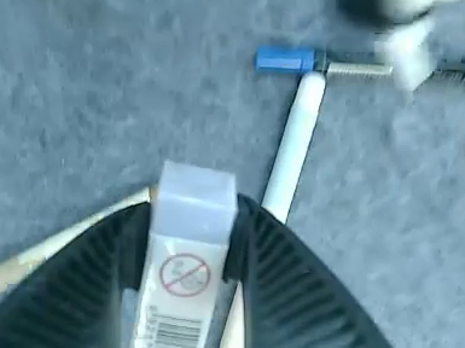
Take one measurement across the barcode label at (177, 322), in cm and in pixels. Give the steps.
Physical span ≈ 1.7 cm
Edges: (137, 315), (208, 328)
Span in pixels = sqrt((208 - 137)^2 + (328 - 315)^2) = 72 px
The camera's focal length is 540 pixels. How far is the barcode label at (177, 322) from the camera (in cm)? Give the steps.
Depth = focal length * physical span / span in pixels = 540 * 1.7 / 72 = 12.8 cm
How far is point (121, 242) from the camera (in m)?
0.112
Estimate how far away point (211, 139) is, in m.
0.247
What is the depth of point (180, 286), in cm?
12.1
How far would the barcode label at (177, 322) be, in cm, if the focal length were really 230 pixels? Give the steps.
Depth = focal length * physical span / span in pixels = 230 * 1.7 / 72 = 5.4 cm
